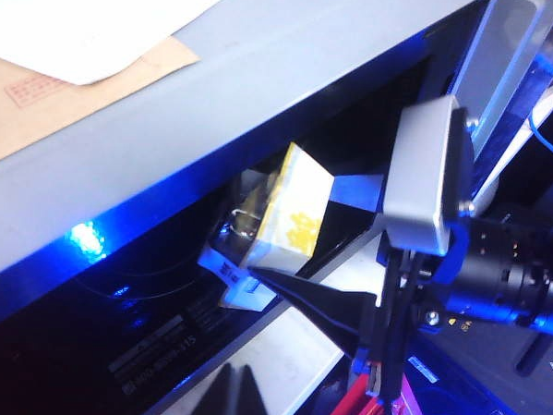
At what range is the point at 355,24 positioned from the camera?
191 millimetres

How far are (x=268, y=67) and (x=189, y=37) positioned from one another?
38 millimetres

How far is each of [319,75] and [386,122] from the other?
0.129 metres

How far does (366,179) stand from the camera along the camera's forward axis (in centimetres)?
27.6

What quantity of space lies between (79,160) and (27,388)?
9.54 inches

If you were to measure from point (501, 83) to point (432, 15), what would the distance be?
9.3cm

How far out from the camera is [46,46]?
0.169m

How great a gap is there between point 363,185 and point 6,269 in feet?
0.700

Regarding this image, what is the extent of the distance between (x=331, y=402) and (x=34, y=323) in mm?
431

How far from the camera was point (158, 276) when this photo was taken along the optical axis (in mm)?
353

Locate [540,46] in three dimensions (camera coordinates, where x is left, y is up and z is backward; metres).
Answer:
(-0.152, 0.092, -0.240)

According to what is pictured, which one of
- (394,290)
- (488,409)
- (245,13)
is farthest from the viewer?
(488,409)

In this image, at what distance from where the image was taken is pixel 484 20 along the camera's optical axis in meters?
0.245

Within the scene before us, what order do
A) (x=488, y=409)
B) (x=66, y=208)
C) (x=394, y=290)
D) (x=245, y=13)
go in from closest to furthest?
(x=66, y=208)
(x=245, y=13)
(x=394, y=290)
(x=488, y=409)

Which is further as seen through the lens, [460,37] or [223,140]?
[460,37]

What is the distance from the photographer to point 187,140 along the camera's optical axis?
5.74 inches

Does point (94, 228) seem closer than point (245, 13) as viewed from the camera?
Yes

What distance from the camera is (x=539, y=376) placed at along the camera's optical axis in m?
0.587

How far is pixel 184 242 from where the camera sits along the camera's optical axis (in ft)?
1.221

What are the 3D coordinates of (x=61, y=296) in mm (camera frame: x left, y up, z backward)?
(173, -71, -340)

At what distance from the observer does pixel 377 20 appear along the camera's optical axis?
0.194m

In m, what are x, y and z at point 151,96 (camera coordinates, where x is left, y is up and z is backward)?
(0.047, 0.042, -0.157)

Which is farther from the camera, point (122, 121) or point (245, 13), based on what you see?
point (245, 13)
